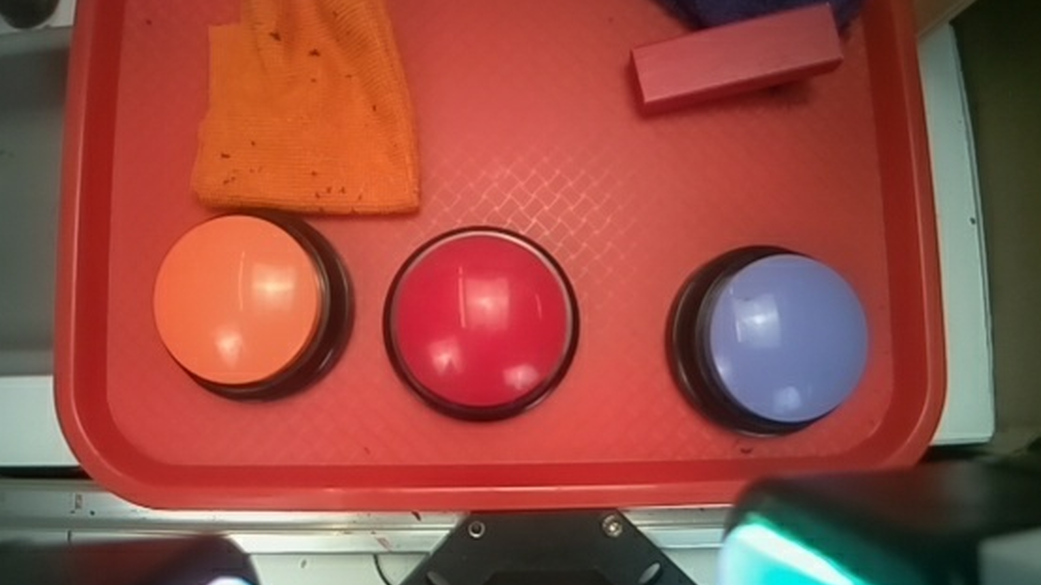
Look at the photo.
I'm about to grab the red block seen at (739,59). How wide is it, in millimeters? Roughly 32 mm.
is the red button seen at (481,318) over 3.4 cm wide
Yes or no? Yes.
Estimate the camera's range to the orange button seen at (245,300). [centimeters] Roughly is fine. Roughly 26 cm.
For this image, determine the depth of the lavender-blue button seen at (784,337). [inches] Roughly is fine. Roughly 10 in.
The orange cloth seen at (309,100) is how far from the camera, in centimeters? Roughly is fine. Roughly 29 cm.
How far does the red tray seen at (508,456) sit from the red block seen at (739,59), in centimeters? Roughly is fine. Roughly 22 cm.
